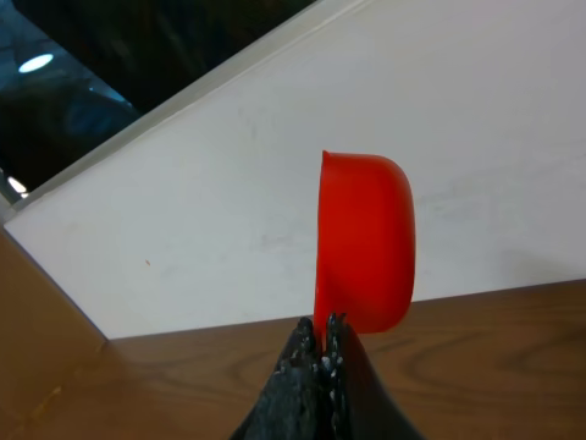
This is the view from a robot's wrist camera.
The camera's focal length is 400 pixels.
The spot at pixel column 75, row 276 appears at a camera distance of 88 centimetres.
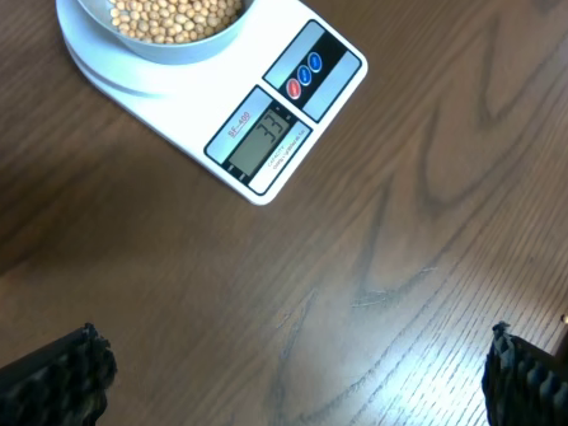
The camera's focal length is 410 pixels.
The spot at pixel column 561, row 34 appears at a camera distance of 38 centimetres.
